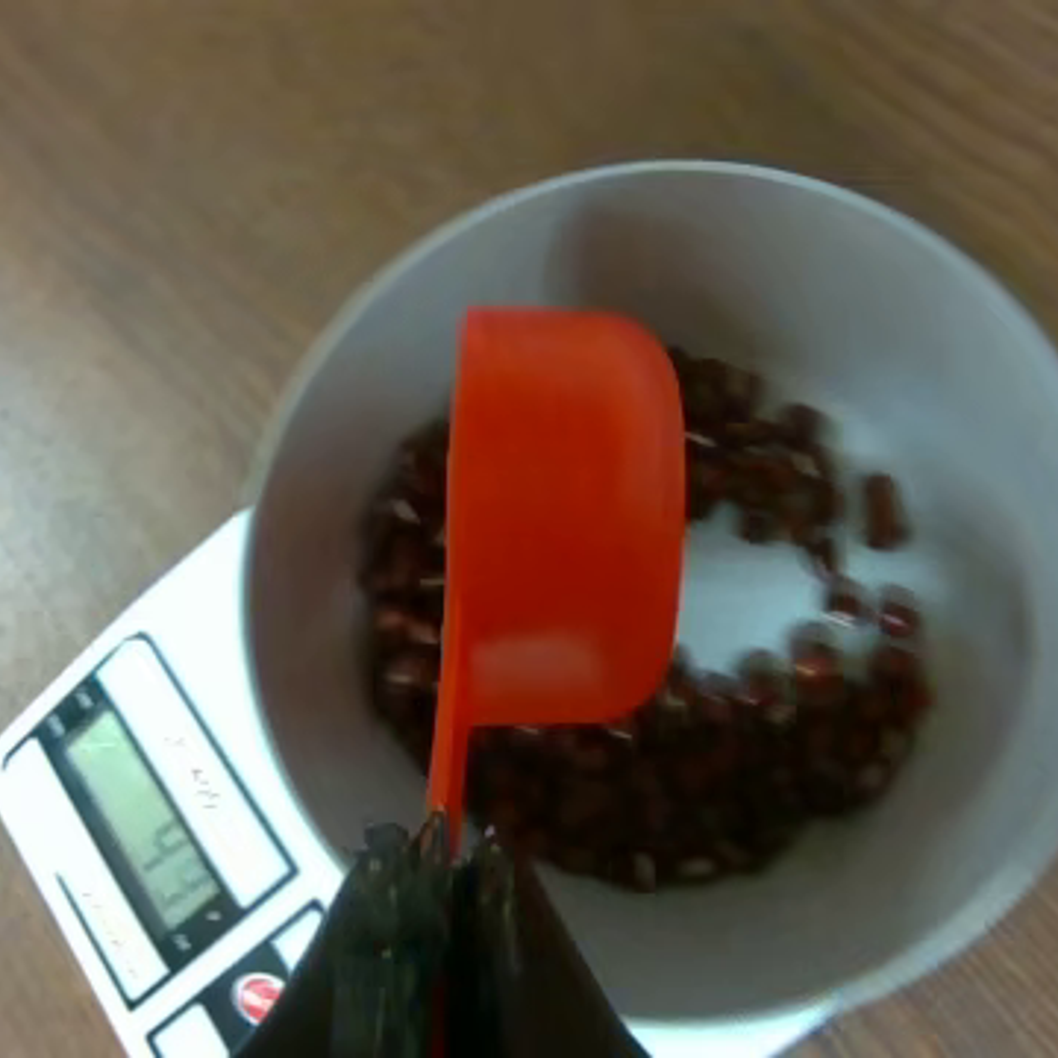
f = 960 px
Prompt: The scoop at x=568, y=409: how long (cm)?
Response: 5.6

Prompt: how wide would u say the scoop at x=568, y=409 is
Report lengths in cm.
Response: 2.9

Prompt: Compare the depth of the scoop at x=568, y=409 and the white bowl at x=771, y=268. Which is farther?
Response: white bowl

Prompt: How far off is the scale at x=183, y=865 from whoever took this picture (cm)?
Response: 21.1

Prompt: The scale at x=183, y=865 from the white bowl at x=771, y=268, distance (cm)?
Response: 17.1

